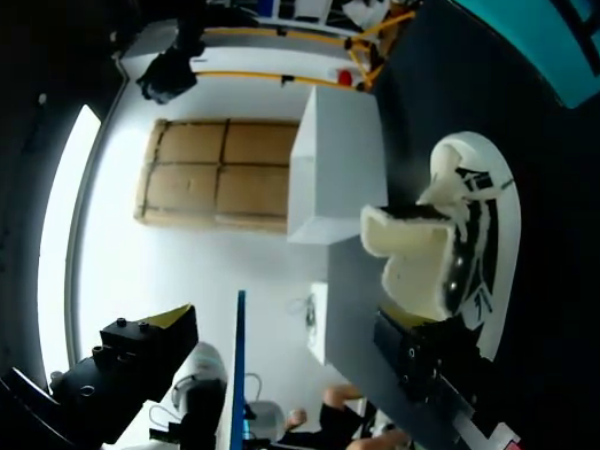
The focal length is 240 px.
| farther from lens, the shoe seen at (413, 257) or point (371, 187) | point (371, 187) |
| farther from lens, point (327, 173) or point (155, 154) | point (155, 154) |
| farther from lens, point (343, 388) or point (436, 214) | point (343, 388) |
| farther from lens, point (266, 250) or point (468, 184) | point (266, 250) |
